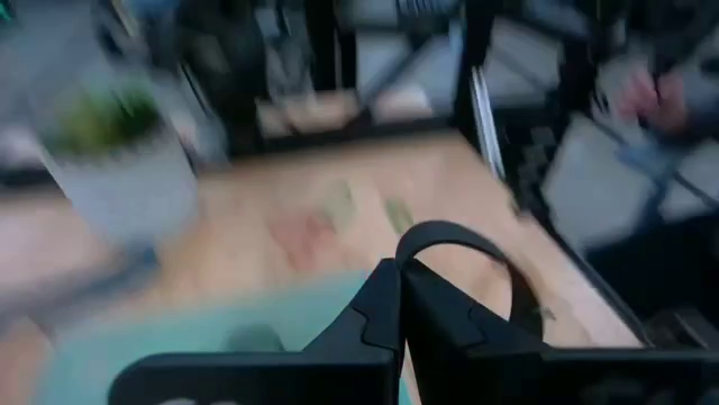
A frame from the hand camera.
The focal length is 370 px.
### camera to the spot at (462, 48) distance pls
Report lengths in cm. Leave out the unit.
54.4

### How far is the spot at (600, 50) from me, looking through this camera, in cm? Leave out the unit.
60.3

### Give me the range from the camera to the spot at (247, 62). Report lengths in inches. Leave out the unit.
12.7

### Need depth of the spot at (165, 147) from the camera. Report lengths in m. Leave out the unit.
0.391

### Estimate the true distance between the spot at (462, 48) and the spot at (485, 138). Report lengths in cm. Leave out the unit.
14.0

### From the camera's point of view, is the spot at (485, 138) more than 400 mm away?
yes

